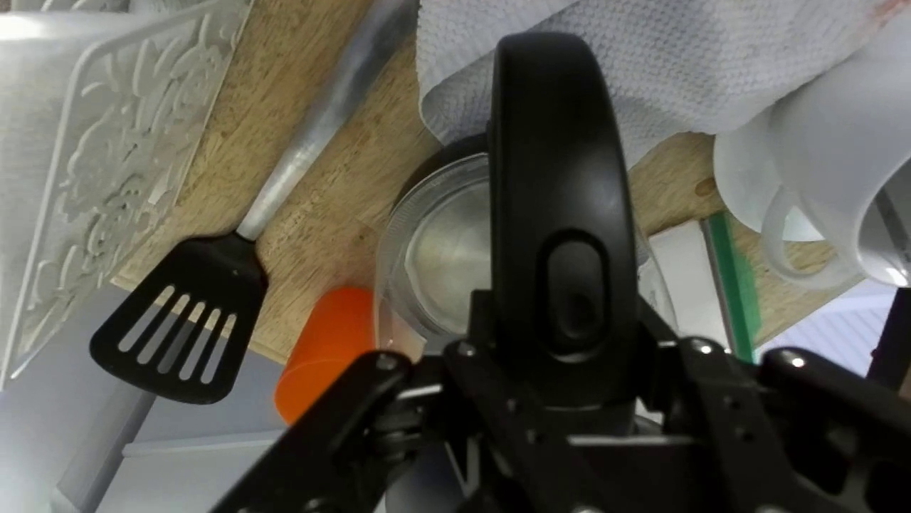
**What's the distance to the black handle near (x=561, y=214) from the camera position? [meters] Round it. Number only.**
0.14

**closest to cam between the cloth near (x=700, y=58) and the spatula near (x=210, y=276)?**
cloth

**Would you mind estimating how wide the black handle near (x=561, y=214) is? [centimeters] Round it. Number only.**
4

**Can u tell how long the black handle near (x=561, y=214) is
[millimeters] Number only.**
108

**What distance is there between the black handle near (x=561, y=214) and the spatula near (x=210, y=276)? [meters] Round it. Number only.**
0.29

